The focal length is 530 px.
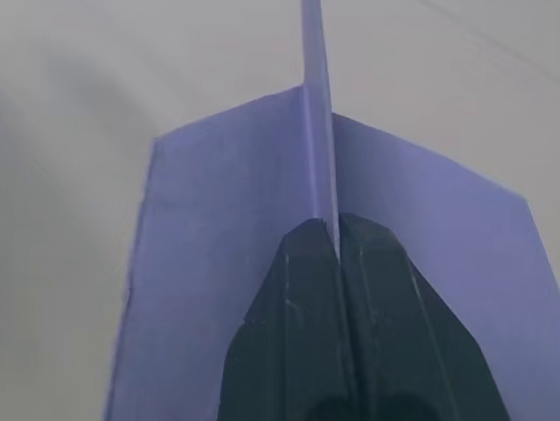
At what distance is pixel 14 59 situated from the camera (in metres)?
0.238

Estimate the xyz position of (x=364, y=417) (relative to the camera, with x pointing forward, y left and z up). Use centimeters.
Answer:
(6.1, -1.0, -2.4)

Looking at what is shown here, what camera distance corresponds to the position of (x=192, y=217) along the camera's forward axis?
150mm

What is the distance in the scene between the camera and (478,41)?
0.841 ft

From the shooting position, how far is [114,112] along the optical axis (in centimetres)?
20.4

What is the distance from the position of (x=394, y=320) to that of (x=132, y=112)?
16.1 cm

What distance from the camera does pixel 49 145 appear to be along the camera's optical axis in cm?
19.8

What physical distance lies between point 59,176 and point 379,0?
189 millimetres

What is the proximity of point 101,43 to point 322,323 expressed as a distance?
21.8cm

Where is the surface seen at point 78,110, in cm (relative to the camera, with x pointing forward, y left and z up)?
(21.0, 8.1, 4.0)

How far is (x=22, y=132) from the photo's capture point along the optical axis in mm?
208

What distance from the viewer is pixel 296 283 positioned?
7.1 centimetres

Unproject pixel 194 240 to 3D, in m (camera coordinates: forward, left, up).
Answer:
(0.139, 0.023, -0.008)

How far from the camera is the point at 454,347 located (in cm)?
6.4

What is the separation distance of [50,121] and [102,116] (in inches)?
0.94

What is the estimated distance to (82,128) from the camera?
7.92 inches

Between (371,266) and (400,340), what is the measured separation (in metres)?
0.012
